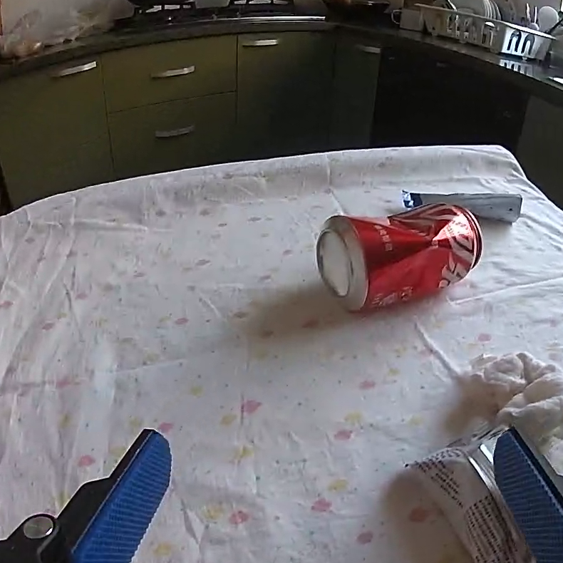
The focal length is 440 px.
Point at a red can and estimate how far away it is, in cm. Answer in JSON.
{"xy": [372, 264], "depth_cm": 26.1}
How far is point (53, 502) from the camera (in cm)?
18.1
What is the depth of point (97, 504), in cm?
7.9
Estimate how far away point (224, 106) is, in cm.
137.0
